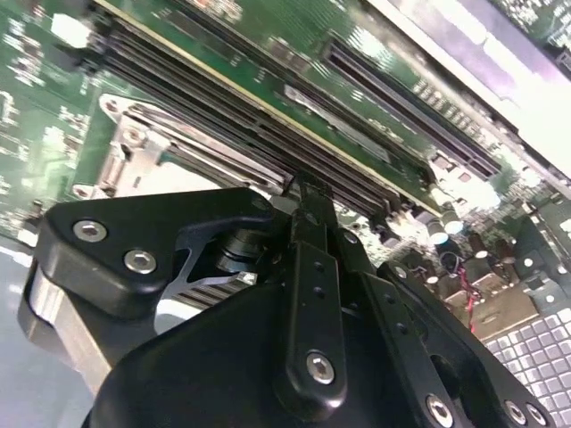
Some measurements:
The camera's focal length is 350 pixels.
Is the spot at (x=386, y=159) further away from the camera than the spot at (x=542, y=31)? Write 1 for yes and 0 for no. 1
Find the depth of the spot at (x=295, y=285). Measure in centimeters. About 8.3 cm
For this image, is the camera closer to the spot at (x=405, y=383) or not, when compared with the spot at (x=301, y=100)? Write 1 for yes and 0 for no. 1
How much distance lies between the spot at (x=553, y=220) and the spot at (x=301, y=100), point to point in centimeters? About 13.1 cm
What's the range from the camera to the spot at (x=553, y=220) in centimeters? About 16.4 cm
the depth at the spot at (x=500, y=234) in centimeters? About 18.4 cm
